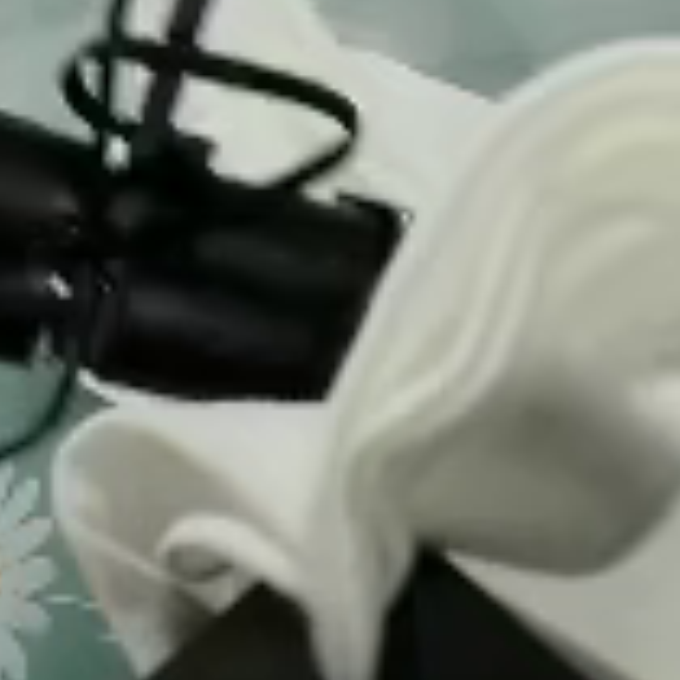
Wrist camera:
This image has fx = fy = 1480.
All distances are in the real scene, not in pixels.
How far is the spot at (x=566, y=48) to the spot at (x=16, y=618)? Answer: Approximately 12.8 inches.
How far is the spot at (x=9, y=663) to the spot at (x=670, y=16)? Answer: Approximately 14.6 inches.
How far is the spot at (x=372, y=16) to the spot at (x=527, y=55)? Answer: Approximately 2.9 inches.
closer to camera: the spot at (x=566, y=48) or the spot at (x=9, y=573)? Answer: The spot at (x=566, y=48) is closer.
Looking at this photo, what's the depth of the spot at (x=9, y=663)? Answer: 24.5 inches or so.
